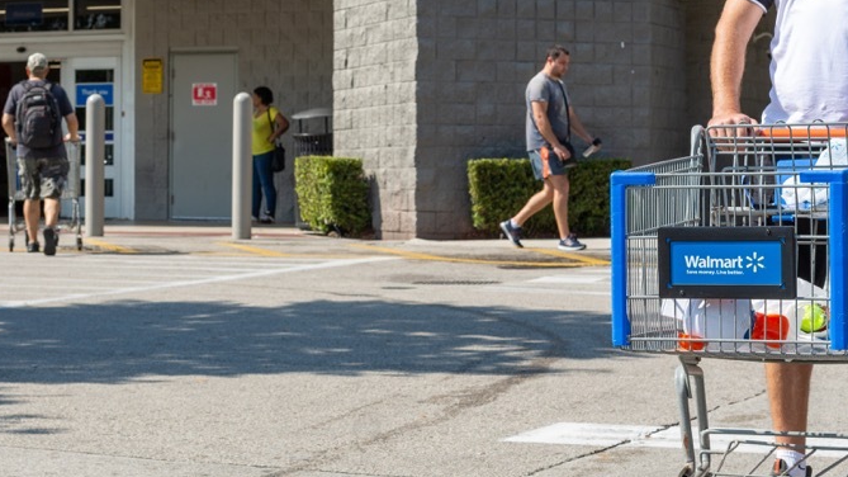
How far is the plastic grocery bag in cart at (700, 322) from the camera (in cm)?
453.9
